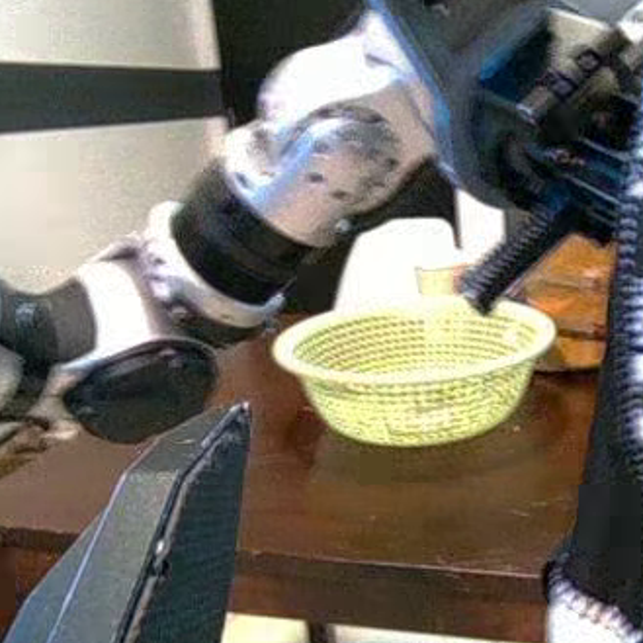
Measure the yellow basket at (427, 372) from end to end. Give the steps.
Real size: about 24.4 cm
Edges: (305, 390), (539, 356)
Size in the image = sqrt((539 - 305)^2 + (390 - 356)^2) = 236 px
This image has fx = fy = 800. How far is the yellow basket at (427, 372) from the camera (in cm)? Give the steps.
Distance = focal length * real size / size in the image = 800 * 24.4 / 236 = 82.7 cm
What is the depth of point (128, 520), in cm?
8.0
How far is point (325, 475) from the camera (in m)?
0.80
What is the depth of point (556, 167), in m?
0.20
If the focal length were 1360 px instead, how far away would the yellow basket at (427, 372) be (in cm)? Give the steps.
Distance = focal length * real size / size in the image = 1360 * 24.4 / 236 = 140.6 cm
